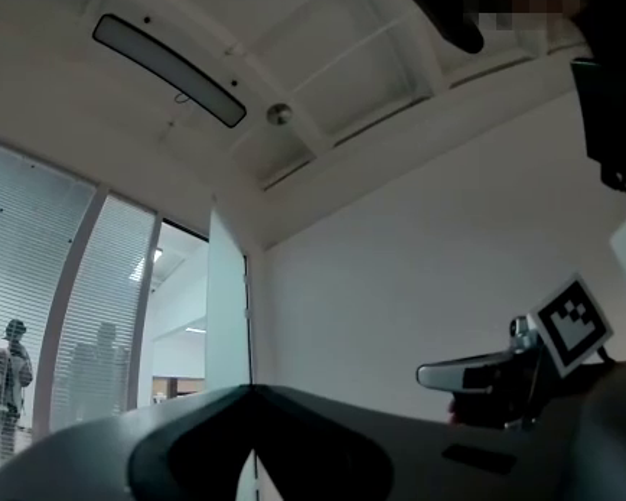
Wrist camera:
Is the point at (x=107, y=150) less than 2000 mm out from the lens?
yes
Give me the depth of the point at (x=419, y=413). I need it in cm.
111.4 cm
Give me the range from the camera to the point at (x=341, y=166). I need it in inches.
95.5 in
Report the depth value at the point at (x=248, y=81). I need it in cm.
178.2 cm
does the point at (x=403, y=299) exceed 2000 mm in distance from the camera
no
